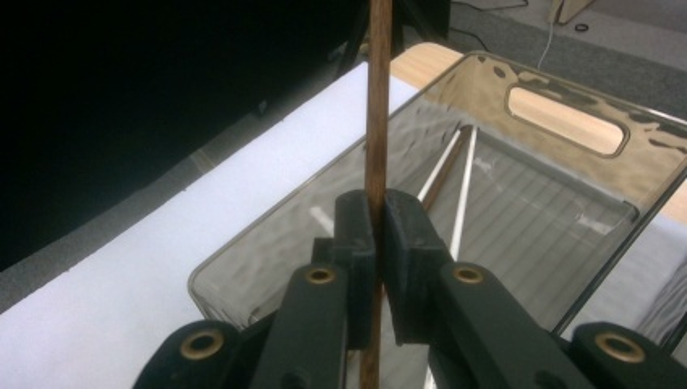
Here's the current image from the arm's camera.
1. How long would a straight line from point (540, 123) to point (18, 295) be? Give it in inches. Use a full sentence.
A string stretched from point (540, 123) to point (18, 295) would measure 59.5 inches.
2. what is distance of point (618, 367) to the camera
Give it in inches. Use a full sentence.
Point (618, 367) sits 2.0 inches from the camera.
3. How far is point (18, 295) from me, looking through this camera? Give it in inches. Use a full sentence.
Seen from the camera, point (18, 295) lies at a depth of 44.2 inches.
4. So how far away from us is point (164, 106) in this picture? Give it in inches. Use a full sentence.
Point (164, 106) is at a depth of 41.5 inches.
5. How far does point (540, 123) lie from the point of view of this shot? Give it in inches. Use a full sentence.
By my estimate, point (540, 123) is 10.5 inches from the camera.
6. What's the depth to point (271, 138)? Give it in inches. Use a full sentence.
From the lens, point (271, 138) is about 14.7 inches away.
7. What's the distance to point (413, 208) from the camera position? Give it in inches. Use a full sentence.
The range from the camera to point (413, 208) is 3.6 inches.
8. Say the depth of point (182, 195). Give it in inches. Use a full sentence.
By my estimate, point (182, 195) is 13.7 inches from the camera.
